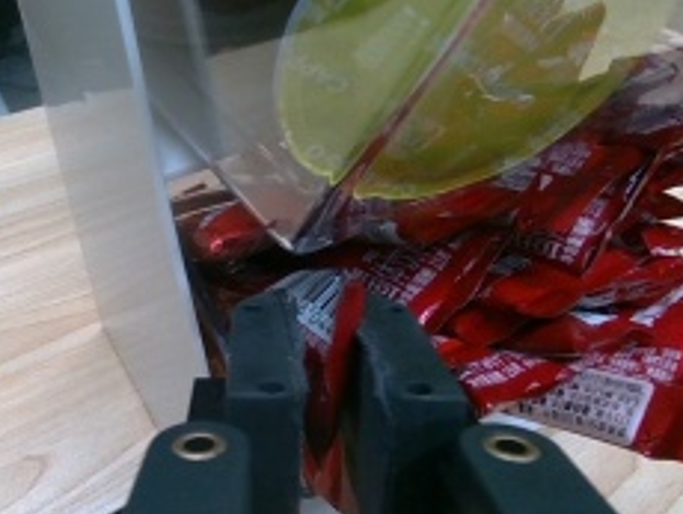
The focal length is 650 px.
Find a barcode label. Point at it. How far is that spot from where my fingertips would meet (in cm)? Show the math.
Where the fingertips would meet: pixel (307, 352), depth ≈ 11.4 cm
Barcode label: pixel (595, 405), depth ≈ 12.5 cm
Ahead = object depth − fingertip depth = 12.5 − 11.4 = 1.1 cm
Right of the fingertips ≈ 5.7 cm
Down from the fingertips ≈ 1.1 cm
Distance = √(ahead² + right² + down²) = √(1.1² + 5.7² + 1.1²) = 5.9 cm
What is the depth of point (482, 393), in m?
0.120
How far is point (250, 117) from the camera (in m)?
0.096
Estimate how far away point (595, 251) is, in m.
0.115
